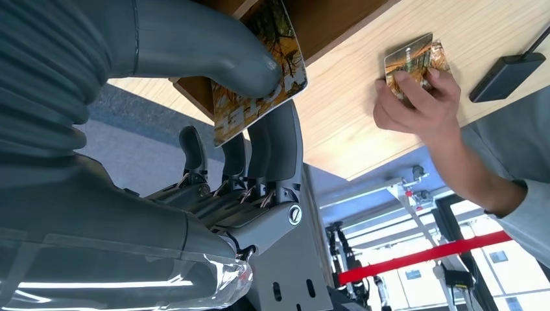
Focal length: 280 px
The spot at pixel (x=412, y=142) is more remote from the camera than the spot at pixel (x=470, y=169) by 2.8 inches.
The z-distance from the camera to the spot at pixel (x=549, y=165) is 21.1 inches.
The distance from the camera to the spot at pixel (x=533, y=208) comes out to 17.6 inches.
